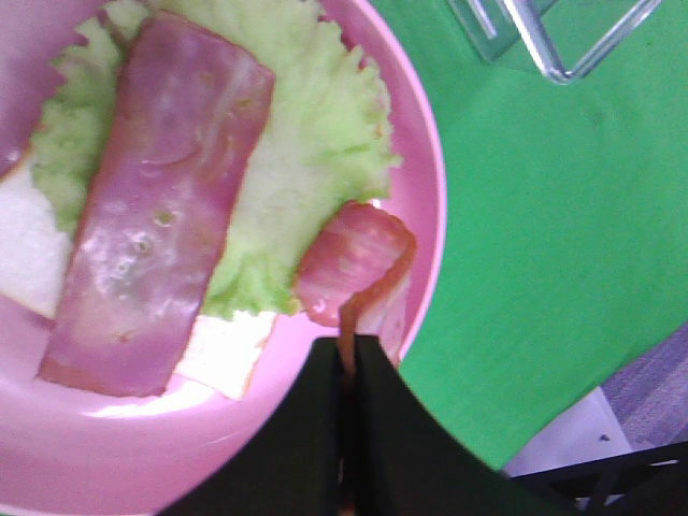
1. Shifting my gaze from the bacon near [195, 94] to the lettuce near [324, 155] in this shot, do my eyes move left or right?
right
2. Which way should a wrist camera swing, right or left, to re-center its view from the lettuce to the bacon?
left
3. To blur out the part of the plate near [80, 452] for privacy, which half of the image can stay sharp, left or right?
right
